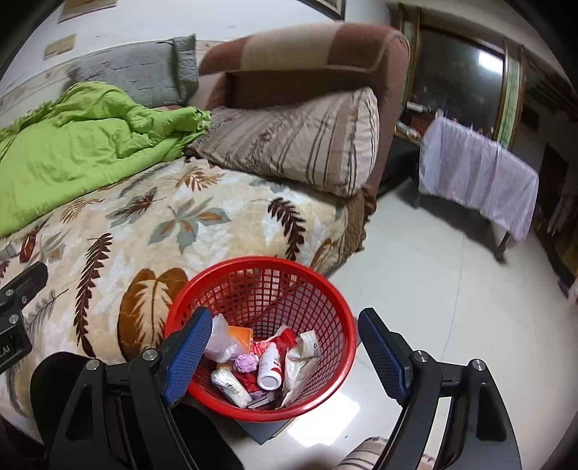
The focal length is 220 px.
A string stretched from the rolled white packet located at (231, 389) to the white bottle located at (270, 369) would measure 2.2 inches.
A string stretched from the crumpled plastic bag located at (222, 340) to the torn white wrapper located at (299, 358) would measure 4.1 inches.
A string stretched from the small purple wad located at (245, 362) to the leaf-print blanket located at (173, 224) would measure 10.2 inches.
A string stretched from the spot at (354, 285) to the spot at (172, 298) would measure 29.9 inches.
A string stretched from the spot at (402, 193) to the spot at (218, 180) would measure 68.1 inches.
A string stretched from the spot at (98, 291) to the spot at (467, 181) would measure 74.4 inches.
